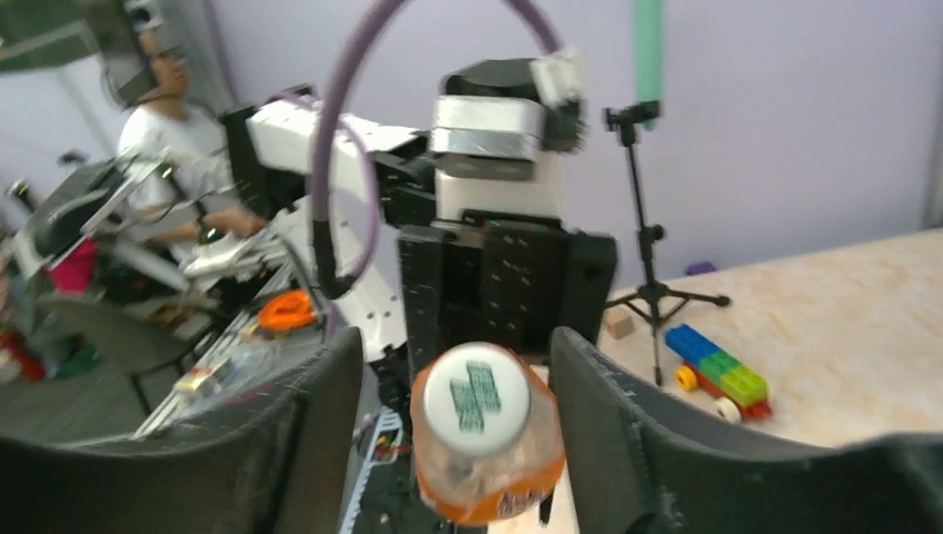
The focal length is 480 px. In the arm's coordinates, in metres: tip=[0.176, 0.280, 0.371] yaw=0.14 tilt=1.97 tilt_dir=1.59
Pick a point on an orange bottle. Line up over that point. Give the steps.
Orange bottle: at (489, 458)
Going straight down, the gripper lands: below the picture
Offset right in the picture ≈ 0.004 m
Offset up in the picture ≈ -0.036 m, after correcting for the viewing angle (in raw pixels, the point is above the landing spot)
Picture right, in the arm's axes = (cos(yaw), sin(yaw)) = (cos(0.14), sin(0.14)) = (0.990, 0.140)
Picture up, in the arm's axes = (-sin(yaw), cos(yaw)) = (-0.140, 0.990)
Move = offset right · picture right + offset up · picture up = 0.004 · (0.990, 0.140) + (-0.036) · (-0.140, 0.990) = (0.009, -0.035) m
New position = tip + move = (0.176, 0.280) + (0.009, -0.035) = (0.185, 0.245) m
Distance to move = √(0.009² + (-0.035)²) = 0.036 m
Lined up before moving (within 0.02 m)? 0.036 ≥ 0.02, so no
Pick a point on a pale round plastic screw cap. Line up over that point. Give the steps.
Pale round plastic screw cap: at (476, 394)
Going straight down, the gripper lands: below the picture
Offset right in the picture ≈ 0.005 m
Offset up in the picture ≈ -0.025 m, after correcting for the viewing angle (in raw pixels, the point is above the landing spot)
Picture right, in the arm's axes = (cos(yaw), sin(yaw)) = (cos(0.14), sin(0.14)) = (0.990, 0.140)
Picture up, in the arm's axes = (-sin(yaw), cos(yaw)) = (-0.140, 0.990)
Move = offset right · picture right + offset up · picture up = 0.005 · (0.990, 0.140) + (-0.025) · (-0.140, 0.990) = (0.008, -0.024) m
New position = tip + move = (0.176, 0.280) + (0.008, -0.024) = (0.184, 0.256) m
Distance to move = √(0.008² + (-0.024)²) = 0.025 m
Lined up before moving (within 0.02 m)? 0.025 ≥ 0.02, so no
